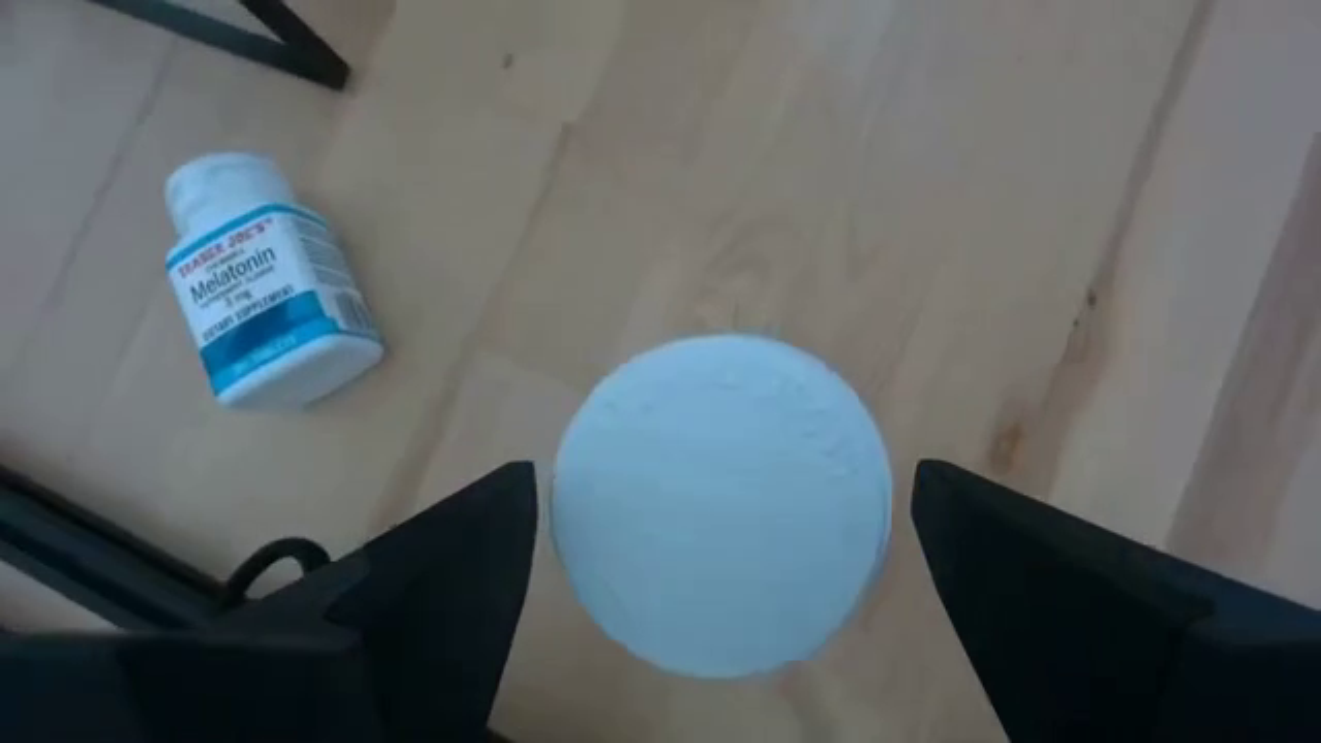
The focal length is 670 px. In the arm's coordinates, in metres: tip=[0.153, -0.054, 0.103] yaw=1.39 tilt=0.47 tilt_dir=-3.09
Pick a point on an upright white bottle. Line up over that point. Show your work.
Upright white bottle: at (721, 502)
Spot straight below the gripper: (727, 494)
Error right in the image ≈ 0.000 m
Error up in the image ≈ 0.000 m
Image right, in the arm's axes = (cos(yaw), sin(yaw)) = (cos(1.39), sin(1.39)) = (0.180, 0.984)
Image up, in the arm's axes = (-sin(yaw), cos(yaw)) = (-0.984, 0.180)
Move = error right × image right + error up × image up = 0.000 × (0.180, 0.984) + 0.000 × (-0.984, 0.180) = (0.000, 0.000) m
New position = tip + move = (0.153, -0.054) + (0.000, 0.000) = (0.153, -0.054) m
Length of the move = √(0.000² + 0.000²) = 0.000 m
Lined up already (within 0.02 m)? 0.000 < 0.02, so yes
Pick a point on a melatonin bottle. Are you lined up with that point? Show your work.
Melatonin bottle: at (263, 310)
Spot straight below the gripper: (727, 494)
Error right in the image ≈ -0.154 m
Error up in the image ≈ 0.054 m
Image right, in the arm's axes = (cos(yaw), sin(yaw)) = (cos(1.39), sin(1.39)) = (0.180, 0.984)
Image up, in the arm's axes = (-sin(yaw), cos(yaw)) = (-0.984, 0.180)
Move = error right × image right + error up × image up = -0.154 × (0.180, 0.984) + 0.054 × (-0.984, 0.180) = (-0.081, -0.142) m
New position = tip + move = (0.153, -0.054) + (-0.081, -0.142) = (0.072, -0.196) m
Length of the move = √((-0.081)² + (-0.142)²) = 0.163 m
Lined up (within 0.02 m)? 0.163 ≥ 0.02, so no
